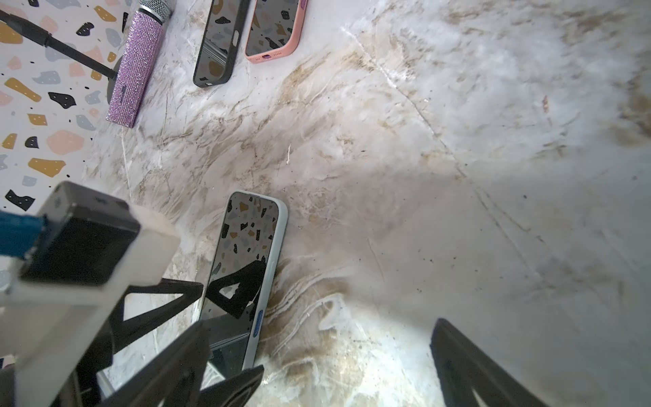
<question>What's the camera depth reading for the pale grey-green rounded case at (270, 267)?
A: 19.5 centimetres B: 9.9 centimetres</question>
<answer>A</answer>
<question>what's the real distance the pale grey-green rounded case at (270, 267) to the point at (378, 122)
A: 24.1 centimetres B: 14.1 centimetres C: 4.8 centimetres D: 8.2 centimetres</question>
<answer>B</answer>
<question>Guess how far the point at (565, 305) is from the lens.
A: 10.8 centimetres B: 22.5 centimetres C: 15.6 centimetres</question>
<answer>A</answer>
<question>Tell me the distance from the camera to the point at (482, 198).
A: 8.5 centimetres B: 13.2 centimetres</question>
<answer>B</answer>
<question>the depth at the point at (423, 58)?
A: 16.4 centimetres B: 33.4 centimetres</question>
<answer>A</answer>
